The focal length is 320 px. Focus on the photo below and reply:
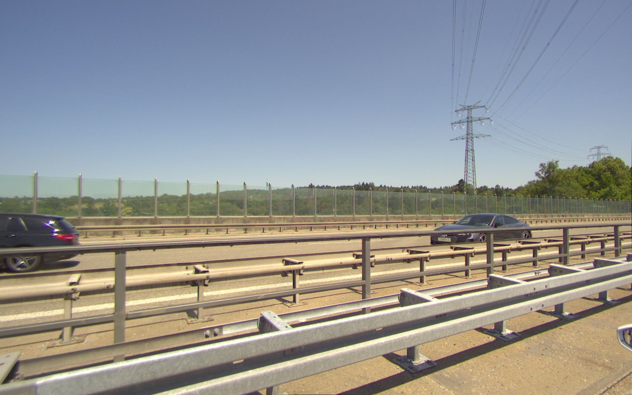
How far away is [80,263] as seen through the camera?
905 cm

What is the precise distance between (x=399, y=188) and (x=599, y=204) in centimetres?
4825

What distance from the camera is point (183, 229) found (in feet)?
33.1

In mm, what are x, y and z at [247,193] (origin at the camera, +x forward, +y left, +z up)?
(24167, 5292, 497)

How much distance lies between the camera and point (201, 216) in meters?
22.4

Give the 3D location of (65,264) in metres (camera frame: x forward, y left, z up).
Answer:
(8.60, 6.73, -1.66)

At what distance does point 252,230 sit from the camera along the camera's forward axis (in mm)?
22873

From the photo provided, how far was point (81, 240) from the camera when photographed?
866 centimetres

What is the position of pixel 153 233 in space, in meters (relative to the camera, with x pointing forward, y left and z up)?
(9.61, 4.88, -0.95)

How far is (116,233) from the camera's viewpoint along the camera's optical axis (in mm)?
9117

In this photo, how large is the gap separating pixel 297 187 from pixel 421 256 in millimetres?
20148

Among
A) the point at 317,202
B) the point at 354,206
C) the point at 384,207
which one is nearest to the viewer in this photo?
the point at 317,202

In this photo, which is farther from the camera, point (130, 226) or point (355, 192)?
point (355, 192)

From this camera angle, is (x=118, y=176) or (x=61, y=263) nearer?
(x=61, y=263)

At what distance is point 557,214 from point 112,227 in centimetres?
5458

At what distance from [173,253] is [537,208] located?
166 feet

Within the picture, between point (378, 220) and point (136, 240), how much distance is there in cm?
2256

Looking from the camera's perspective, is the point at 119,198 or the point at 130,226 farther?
the point at 119,198

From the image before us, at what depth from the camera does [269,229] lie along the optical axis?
23.6 metres

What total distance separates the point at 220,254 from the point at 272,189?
1459cm

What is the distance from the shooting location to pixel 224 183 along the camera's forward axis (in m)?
23.2

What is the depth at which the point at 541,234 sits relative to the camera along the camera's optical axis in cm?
920

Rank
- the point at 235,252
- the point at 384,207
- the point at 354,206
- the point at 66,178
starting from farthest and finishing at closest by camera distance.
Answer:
the point at 384,207
the point at 354,206
the point at 66,178
the point at 235,252
